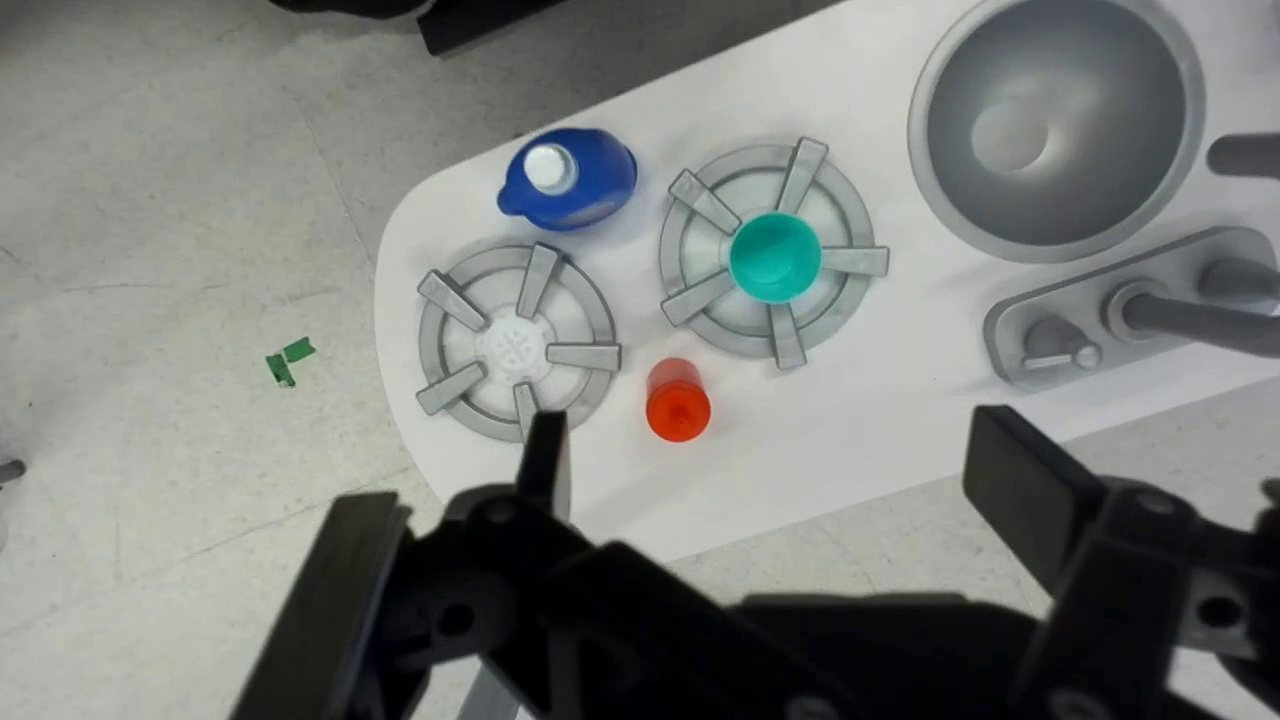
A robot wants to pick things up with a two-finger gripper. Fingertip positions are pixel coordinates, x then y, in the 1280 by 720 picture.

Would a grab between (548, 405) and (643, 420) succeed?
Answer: No

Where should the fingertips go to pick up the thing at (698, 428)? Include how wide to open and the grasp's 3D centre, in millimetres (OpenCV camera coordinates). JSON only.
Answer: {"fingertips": [[631, 393], [727, 412]], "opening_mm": 57, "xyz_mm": [23, 24, 427]}

